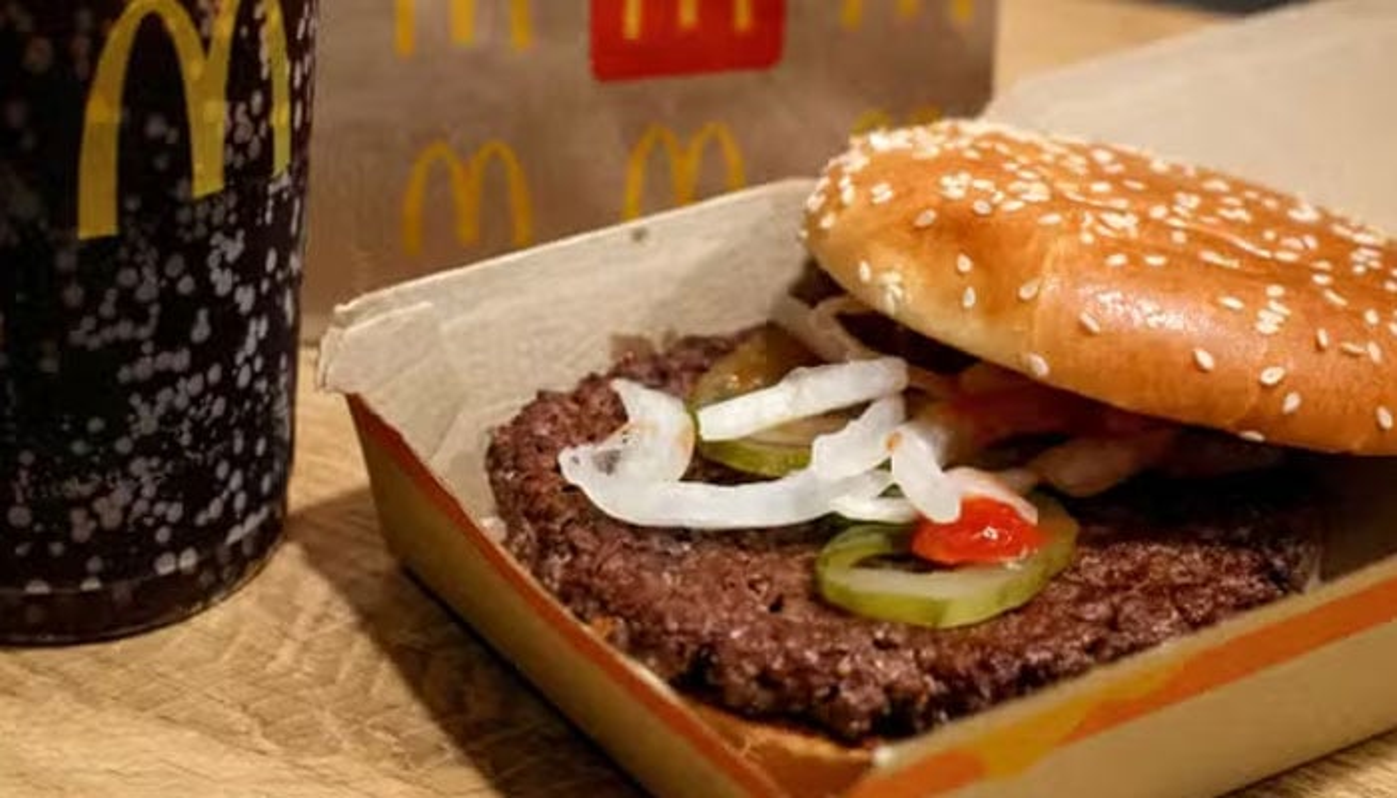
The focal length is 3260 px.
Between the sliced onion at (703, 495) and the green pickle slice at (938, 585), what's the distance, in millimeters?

35 mm

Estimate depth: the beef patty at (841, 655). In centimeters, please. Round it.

40 cm

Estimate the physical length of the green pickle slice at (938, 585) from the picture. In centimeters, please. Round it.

3 cm

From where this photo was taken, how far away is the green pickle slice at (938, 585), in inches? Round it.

16 in

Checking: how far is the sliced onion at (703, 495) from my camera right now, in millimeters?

429 mm

